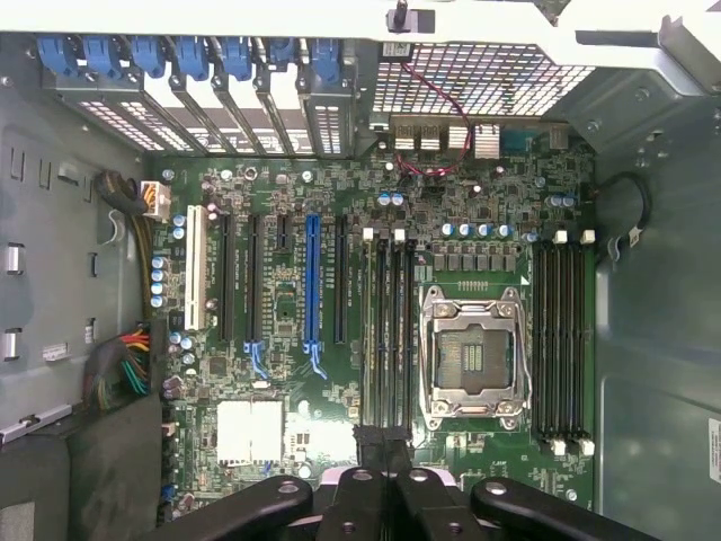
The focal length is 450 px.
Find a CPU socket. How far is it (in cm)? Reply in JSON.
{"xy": [474, 369], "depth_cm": 32.1}
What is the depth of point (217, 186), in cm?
32.3
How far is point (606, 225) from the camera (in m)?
0.316
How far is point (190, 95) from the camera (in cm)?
22.1
